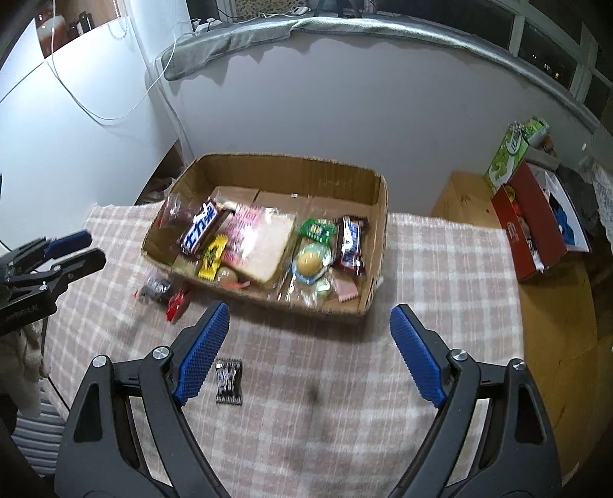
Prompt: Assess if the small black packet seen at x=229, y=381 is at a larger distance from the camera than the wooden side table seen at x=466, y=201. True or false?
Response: False.

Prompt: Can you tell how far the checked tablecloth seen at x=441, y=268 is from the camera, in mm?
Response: 252 millimetres.

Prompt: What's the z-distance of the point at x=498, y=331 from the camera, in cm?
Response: 19.9 centimetres.

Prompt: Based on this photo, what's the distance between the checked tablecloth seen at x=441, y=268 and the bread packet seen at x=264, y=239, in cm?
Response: 20.9 centimetres.

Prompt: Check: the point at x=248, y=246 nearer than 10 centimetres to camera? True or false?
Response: False.

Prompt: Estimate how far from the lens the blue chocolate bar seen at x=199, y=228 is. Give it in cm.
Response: 22.9 centimetres.

